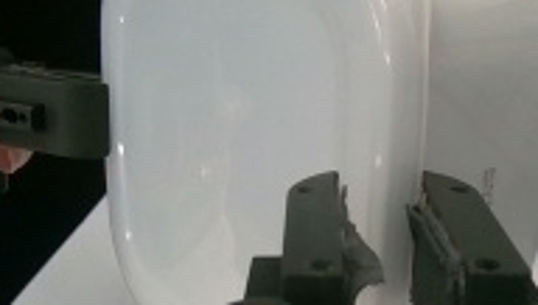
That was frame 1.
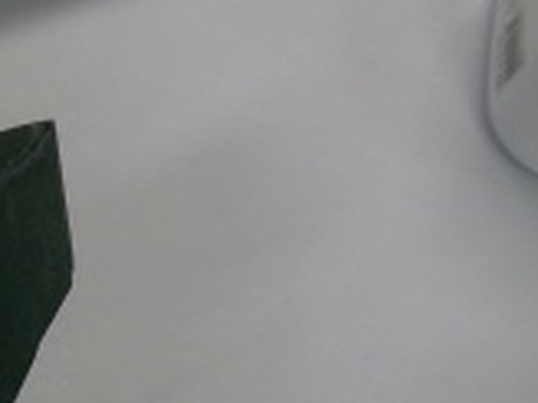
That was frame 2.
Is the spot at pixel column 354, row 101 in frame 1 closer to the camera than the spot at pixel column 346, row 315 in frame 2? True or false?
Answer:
True.
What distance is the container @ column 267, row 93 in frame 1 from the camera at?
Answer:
13.6 cm.
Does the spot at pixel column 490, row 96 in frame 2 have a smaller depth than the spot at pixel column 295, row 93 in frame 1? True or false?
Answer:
False.
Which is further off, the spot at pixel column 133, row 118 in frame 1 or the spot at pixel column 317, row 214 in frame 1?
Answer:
The spot at pixel column 133, row 118 in frame 1.
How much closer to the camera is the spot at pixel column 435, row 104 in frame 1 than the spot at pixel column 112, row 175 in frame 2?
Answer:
9.3 cm.
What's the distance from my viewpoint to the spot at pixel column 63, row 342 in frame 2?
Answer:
18.5 cm.
